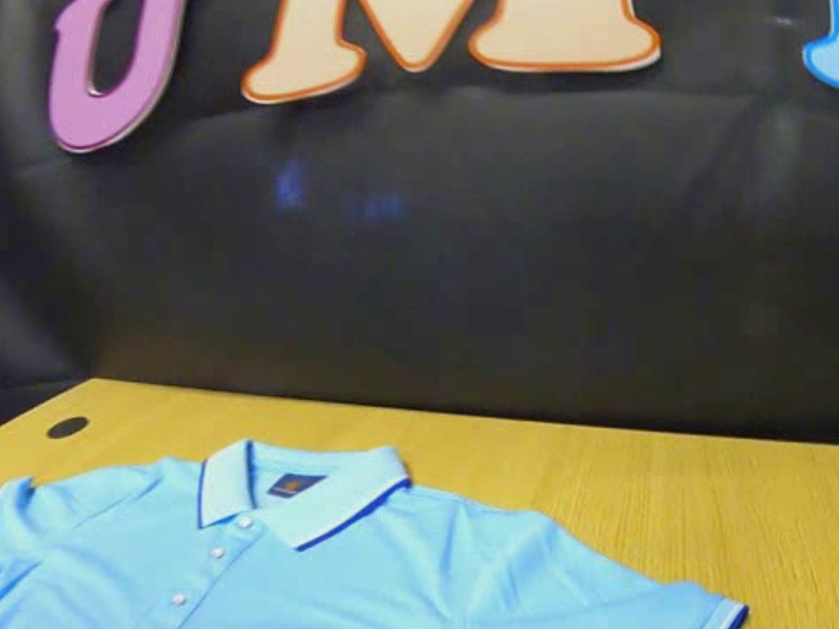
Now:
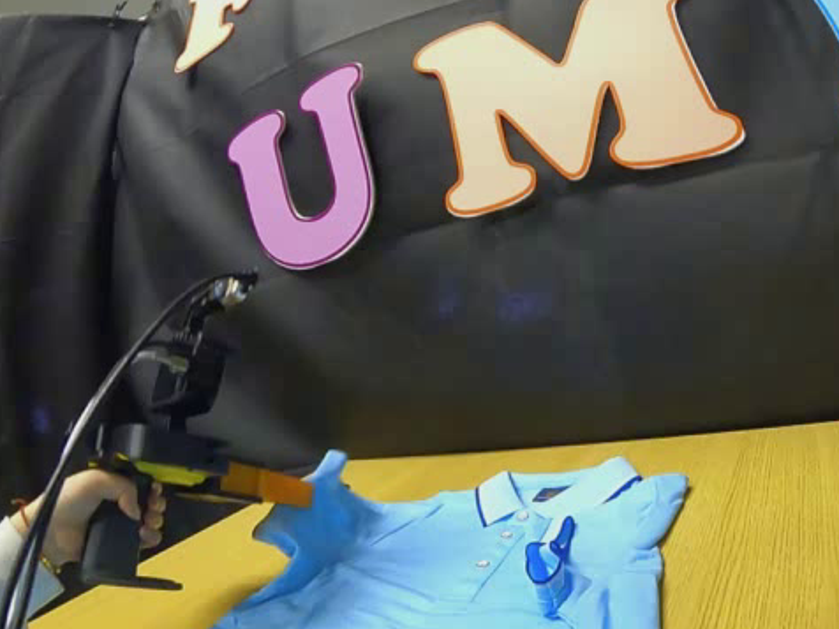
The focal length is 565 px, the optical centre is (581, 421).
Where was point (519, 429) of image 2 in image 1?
[292, 376]
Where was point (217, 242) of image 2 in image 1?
[13, 121]
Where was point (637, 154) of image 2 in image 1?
[504, 51]
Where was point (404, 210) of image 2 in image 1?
[198, 90]
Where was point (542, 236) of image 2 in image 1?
[353, 139]
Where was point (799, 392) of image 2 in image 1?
[637, 390]
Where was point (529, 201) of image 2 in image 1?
[346, 91]
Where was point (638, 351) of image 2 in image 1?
[440, 307]
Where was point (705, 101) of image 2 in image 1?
[621, 6]
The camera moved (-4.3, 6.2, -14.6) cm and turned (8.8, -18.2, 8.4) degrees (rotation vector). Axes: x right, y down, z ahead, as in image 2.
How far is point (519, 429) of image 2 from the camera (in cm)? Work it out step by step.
Same point in image 1: (292, 376)
Lens distortion: too large to triangulate
Depth by eye ~ 73.4 cm
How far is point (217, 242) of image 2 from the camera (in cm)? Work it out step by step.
Same point in image 1: (13, 121)
Lens distortion: too large to triangulate
Depth by eye ~ 75.2 cm
